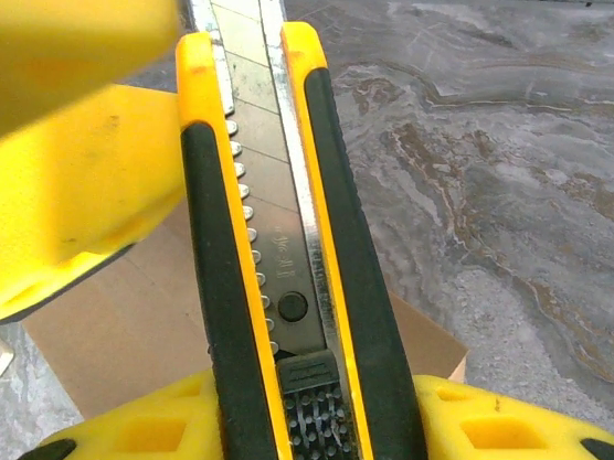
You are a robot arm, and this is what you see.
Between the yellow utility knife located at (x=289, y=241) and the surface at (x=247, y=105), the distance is three centimetres.
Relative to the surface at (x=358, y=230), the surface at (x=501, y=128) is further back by thirty centimetres.
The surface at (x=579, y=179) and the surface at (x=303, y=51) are thirty-four centimetres apart.
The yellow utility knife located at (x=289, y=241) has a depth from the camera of eight centimetres.
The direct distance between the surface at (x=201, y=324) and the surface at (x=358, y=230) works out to fifteen centimetres.
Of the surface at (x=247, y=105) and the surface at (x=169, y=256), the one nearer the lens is the surface at (x=247, y=105).
